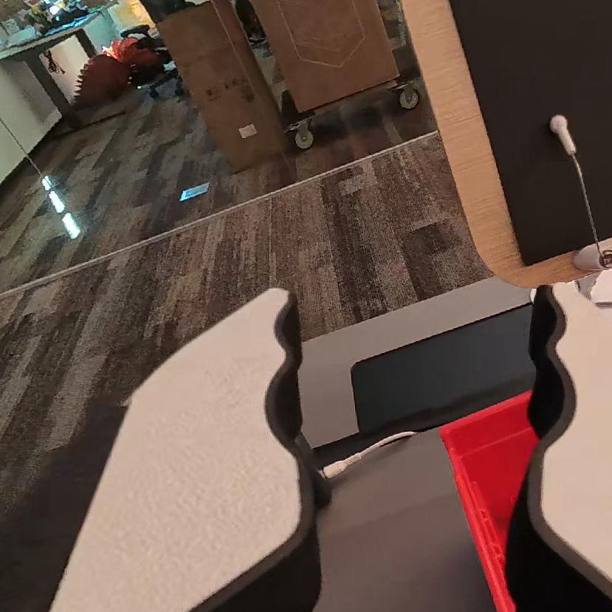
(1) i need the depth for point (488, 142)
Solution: 36.2 centimetres
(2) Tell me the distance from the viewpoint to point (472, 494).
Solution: 32.6 centimetres
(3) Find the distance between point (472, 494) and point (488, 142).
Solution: 21.6 centimetres
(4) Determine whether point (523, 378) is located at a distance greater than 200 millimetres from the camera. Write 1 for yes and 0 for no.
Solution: 1
